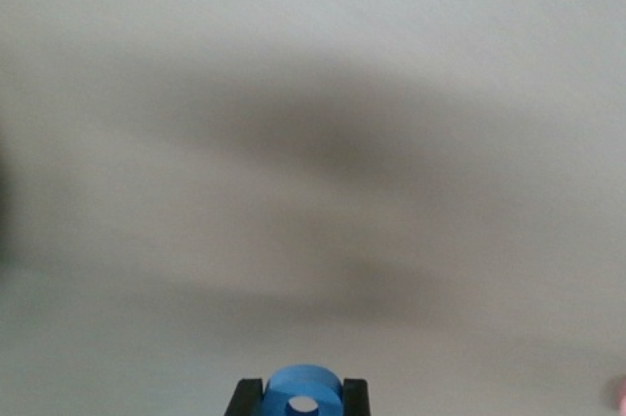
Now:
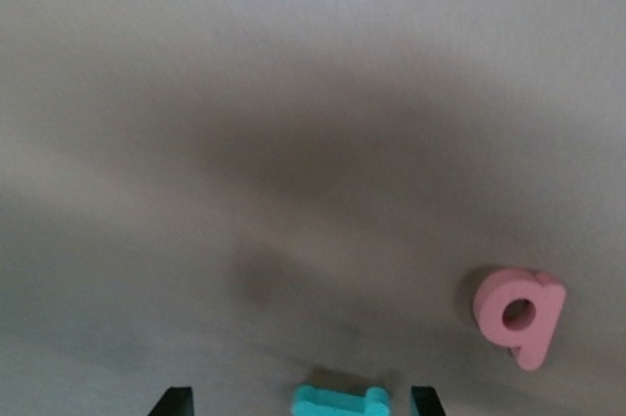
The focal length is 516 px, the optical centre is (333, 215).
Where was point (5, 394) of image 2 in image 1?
out of view
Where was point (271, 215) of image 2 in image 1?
[492, 366]
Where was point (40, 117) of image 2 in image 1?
[360, 333]
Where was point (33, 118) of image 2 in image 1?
[356, 334]
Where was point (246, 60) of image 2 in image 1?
[480, 291]
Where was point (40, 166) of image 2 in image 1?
[357, 358]
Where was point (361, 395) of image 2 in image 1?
out of view
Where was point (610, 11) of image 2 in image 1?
out of view
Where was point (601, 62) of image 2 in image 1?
out of view
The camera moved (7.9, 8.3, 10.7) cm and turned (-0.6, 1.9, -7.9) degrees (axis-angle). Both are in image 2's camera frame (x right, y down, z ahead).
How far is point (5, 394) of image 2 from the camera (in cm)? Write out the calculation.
Match in image 1: out of view, so can't triangulate
Estimated depth: about 18.0 cm
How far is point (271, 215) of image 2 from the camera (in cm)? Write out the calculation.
Match in image 1: (492, 366)
Lens distortion: small
With the camera's turn undone = (492, 366) rotated by (0.6, -1.9, 7.9) degrees = (452, 378)
Parallax in x = 452 - 271 = 181 px
Pixels from centre = 452 - 333 = 119 px
Depth = (focal length * move right - pixels from centre * move ahead) / parallax = (516 * 7.9 - 119 * 10.7) / 181 = (4076.4 - 1273.3) / 181 = 2803.1 / 181 = 15.5 cm
